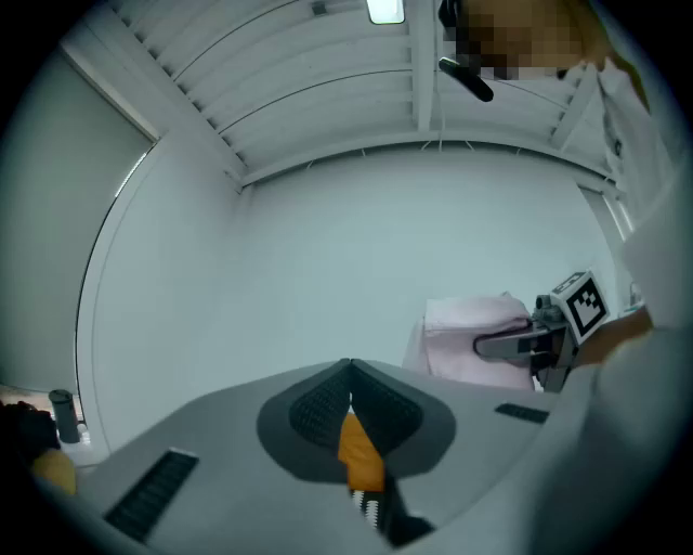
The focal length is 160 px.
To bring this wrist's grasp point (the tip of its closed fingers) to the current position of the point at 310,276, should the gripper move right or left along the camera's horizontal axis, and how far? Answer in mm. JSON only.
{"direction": "left", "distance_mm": 267}

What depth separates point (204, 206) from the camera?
110.5 centimetres

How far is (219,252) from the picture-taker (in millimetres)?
1283

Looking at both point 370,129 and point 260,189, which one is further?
point 260,189

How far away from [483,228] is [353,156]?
1.312m

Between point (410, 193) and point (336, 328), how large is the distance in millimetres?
1119

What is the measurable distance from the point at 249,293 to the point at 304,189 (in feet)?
3.428

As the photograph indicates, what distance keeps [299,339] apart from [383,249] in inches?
31.73

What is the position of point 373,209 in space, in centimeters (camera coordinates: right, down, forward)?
(18.8, -50.3, 115.3)

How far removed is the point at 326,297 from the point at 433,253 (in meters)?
0.744

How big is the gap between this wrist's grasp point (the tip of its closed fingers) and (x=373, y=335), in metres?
0.868

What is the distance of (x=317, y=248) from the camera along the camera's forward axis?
116.4cm

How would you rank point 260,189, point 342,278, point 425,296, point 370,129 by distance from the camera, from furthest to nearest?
point 260,189
point 370,129
point 342,278
point 425,296

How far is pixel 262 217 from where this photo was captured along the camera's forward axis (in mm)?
1413

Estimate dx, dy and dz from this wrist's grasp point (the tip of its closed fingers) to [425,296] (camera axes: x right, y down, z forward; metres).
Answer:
(0.446, 0.058, 0.795)

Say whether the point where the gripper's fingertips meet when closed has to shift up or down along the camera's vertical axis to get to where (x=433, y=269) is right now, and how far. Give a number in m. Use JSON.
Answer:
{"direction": "up", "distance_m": 0.103}

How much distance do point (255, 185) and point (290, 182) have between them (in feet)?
1.721

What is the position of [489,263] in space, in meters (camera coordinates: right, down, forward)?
(0.907, -0.087, 0.848)

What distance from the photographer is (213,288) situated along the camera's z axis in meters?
1.243

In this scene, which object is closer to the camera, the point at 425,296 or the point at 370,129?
the point at 425,296

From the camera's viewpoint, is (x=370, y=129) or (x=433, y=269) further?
(x=370, y=129)

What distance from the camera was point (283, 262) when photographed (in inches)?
47.22

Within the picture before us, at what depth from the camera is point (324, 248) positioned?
115.2 centimetres

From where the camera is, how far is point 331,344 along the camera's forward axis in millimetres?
956

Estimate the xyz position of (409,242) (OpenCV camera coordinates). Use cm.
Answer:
(40.6, -23.1, 101.8)

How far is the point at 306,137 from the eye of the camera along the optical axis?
128.5 centimetres

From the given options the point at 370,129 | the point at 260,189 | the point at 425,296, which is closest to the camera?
the point at 425,296
